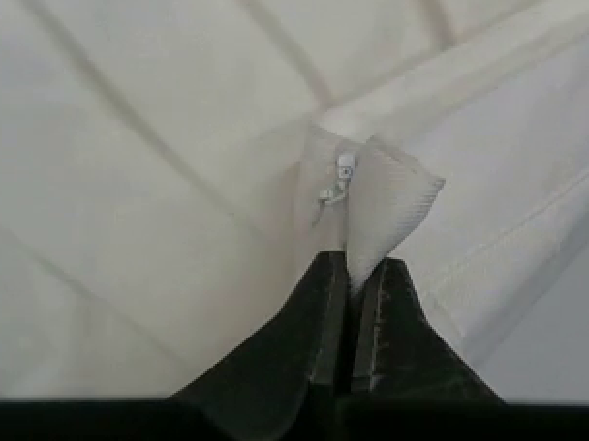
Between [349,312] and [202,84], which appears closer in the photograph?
[349,312]

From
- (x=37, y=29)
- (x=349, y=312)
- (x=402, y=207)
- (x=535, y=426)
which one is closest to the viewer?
(x=535, y=426)

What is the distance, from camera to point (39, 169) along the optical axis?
214 mm

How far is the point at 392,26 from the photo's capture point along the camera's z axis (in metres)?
0.246

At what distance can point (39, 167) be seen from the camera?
0.703 feet

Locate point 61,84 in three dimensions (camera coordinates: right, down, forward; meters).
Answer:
(-0.063, -0.037, 0.214)

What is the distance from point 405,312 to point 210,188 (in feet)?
0.421

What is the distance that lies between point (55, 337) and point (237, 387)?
14.7 centimetres

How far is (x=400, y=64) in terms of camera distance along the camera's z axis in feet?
0.813

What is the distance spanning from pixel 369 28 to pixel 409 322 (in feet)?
0.518

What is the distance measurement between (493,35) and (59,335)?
165 mm

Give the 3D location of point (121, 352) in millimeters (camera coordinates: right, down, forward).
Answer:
(-48, 37, 225)

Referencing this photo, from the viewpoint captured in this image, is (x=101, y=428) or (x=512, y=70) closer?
(x=101, y=428)

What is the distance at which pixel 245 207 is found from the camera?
0.234 meters

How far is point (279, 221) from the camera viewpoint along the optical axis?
238mm

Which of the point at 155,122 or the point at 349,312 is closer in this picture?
the point at 349,312

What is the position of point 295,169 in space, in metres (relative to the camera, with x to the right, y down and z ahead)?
(0.001, -0.016, 0.238)

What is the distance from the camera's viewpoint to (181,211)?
228mm

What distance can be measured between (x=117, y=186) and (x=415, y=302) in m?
0.127

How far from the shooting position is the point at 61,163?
0.708ft

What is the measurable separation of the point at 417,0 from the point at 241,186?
86mm

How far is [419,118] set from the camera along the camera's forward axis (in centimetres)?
23.7

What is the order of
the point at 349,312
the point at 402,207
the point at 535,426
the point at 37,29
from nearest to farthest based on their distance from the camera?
the point at 535,426 < the point at 349,312 < the point at 402,207 < the point at 37,29
